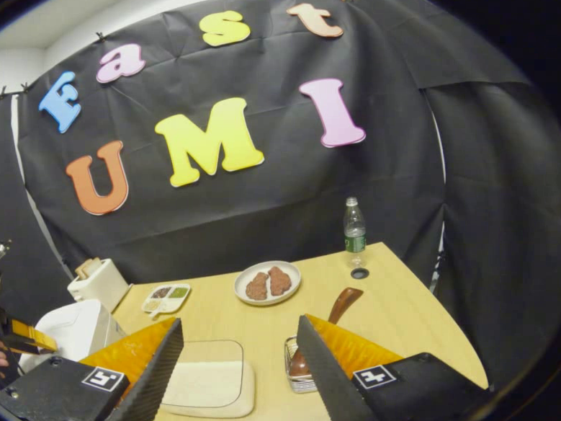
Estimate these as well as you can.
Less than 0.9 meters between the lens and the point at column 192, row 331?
yes
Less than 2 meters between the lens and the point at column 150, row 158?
yes
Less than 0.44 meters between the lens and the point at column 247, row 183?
no
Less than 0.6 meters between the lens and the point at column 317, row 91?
no
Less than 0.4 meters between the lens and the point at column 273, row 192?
no
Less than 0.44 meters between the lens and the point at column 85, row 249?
no
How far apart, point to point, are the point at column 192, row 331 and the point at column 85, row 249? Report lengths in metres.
0.715 meters
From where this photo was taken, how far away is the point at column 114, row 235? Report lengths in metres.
0.779 meters
